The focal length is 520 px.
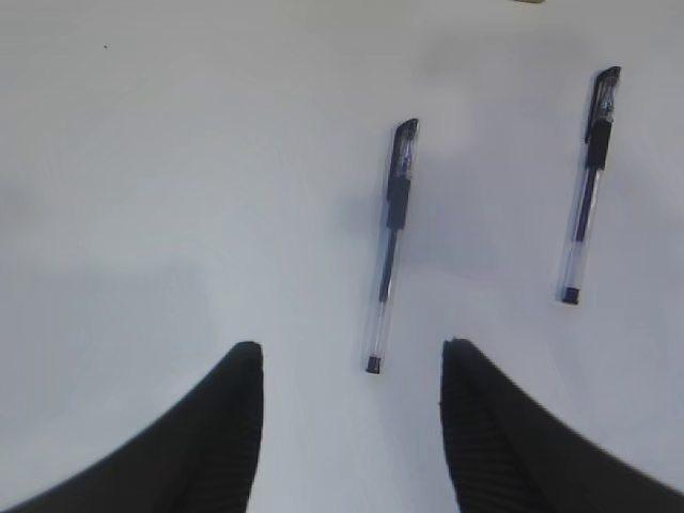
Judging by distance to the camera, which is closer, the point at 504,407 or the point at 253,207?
the point at 504,407

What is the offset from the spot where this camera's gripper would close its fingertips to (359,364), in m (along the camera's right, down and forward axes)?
(0.007, 0.039, 0.174)

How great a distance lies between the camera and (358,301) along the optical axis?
0.301m

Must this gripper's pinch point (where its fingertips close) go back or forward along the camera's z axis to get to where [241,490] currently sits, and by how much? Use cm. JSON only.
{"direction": "back", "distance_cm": 2.0}

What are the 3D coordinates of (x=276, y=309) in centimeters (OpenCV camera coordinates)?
(-3.8, 4.0, 29.9)

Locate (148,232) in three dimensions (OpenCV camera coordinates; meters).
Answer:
(-0.113, -0.004, 0.305)

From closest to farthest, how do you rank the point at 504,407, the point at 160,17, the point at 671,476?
the point at 504,407
the point at 671,476
the point at 160,17

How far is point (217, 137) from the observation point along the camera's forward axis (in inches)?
12.51

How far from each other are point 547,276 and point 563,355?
4.5 centimetres

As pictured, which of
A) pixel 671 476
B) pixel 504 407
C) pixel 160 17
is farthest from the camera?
pixel 160 17

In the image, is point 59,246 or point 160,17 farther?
point 160,17

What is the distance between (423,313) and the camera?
0.301m

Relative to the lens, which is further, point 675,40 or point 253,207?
point 675,40

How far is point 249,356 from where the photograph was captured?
4.23 inches

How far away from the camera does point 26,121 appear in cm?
31.6

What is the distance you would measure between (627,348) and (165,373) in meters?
0.260

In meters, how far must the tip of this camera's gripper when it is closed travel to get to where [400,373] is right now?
0.182

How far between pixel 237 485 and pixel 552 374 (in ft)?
0.800

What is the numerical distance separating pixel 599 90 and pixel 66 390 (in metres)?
0.356

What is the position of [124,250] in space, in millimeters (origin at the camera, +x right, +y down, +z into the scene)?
(-125, 7, 303)

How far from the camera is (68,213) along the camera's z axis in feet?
1.004

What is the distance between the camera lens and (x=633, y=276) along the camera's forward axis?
0.309 meters

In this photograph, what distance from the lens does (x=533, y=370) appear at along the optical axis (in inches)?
11.70

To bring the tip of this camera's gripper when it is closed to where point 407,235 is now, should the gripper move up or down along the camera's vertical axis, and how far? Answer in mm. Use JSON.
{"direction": "up", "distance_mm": 34}

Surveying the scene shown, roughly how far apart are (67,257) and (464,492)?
0.271m

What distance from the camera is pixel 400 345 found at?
0.297m
